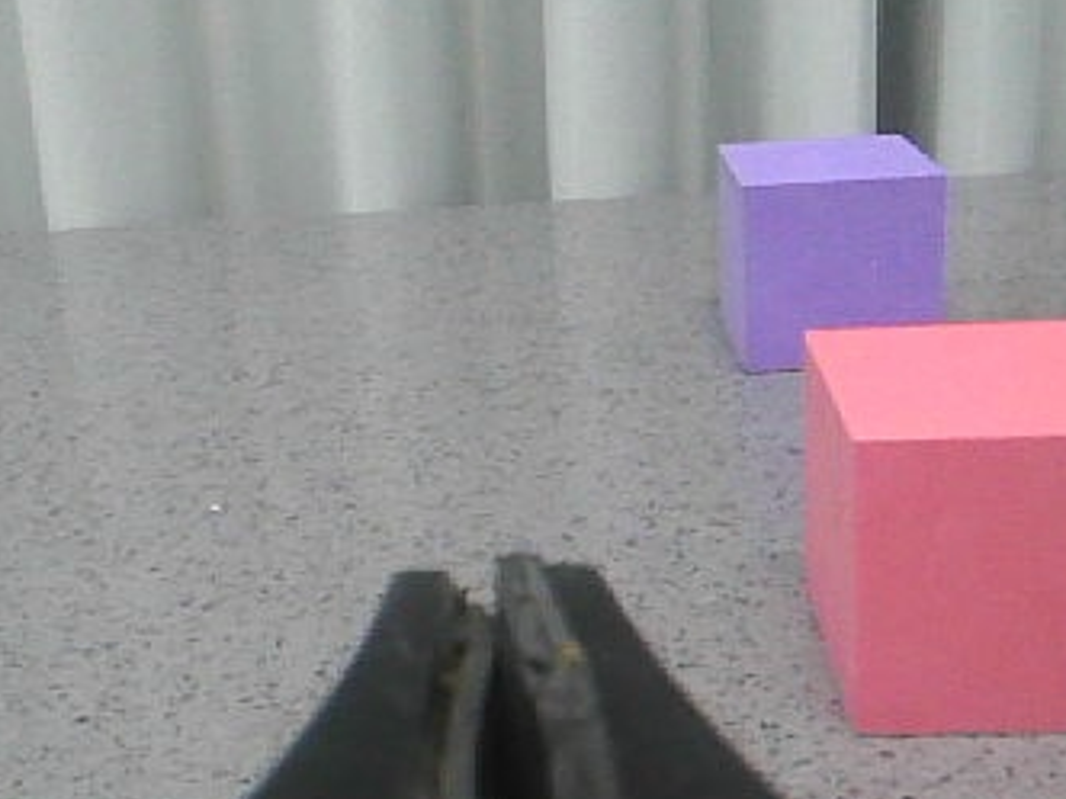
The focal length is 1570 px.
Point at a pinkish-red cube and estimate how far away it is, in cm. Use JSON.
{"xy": [1003, 466], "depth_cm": 27.8}
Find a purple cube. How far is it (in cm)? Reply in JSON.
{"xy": [830, 223], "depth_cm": 47.1}
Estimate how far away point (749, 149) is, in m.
0.517
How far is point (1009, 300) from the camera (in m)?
0.536
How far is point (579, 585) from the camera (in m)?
0.115
